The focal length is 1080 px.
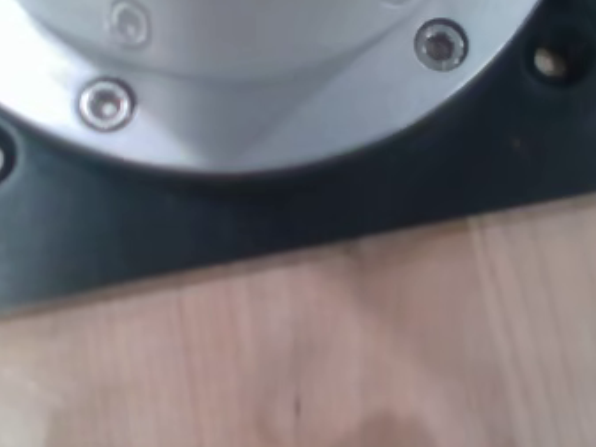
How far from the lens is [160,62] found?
0.17 metres

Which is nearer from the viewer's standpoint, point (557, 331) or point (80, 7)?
point (80, 7)

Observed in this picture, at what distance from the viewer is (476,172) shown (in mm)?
184

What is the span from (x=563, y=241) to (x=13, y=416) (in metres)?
0.10

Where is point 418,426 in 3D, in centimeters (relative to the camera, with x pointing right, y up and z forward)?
(2.0, -3.4, 18.2)

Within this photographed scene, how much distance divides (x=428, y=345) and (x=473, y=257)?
1.7cm

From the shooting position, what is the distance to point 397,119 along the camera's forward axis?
6.77 inches

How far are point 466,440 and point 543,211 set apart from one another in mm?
42

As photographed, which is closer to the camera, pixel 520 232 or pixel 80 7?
pixel 80 7

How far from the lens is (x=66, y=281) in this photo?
0.588 feet

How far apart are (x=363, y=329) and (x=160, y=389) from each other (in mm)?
35

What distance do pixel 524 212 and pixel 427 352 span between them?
3.0 centimetres

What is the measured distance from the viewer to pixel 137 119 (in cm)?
17.1

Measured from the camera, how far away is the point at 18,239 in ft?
0.59

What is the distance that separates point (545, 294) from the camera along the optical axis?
18.5cm

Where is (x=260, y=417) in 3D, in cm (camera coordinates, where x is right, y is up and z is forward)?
(-0.6, -3.2, 18.1)

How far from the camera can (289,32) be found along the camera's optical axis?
0.538ft

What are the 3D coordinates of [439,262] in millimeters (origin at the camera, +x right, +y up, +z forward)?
(24, -7, 185)

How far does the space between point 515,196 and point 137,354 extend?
0.07 meters

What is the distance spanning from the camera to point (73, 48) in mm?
171
